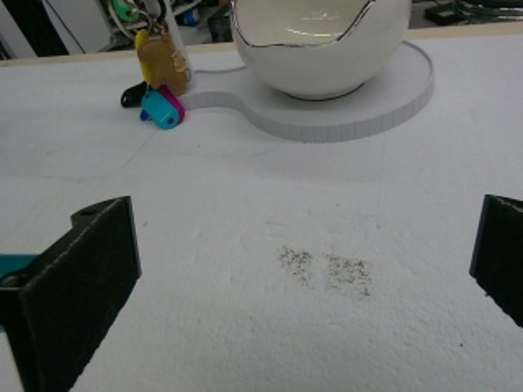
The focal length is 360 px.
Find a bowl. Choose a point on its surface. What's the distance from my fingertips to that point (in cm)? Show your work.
Where the fingertips would meet: at (294, 216), depth ≈ 11.2 cm
Bowl: at (316, 44), depth ≈ 23.0 cm
Forward = object depth - fingertip depth = 23.0 - 11.2 = 11.8 cm
Right of the fingertips ≈ 2.4 cm
Down from the fingertips ≈ -10.4 cm
Straight-line distance = √(forward² + right² + down²) = √(11.8² + 2.4² + (-10.4)²) = 15.9 cm
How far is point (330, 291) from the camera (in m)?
0.178
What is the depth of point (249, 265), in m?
0.199
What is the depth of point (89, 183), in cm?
28.7
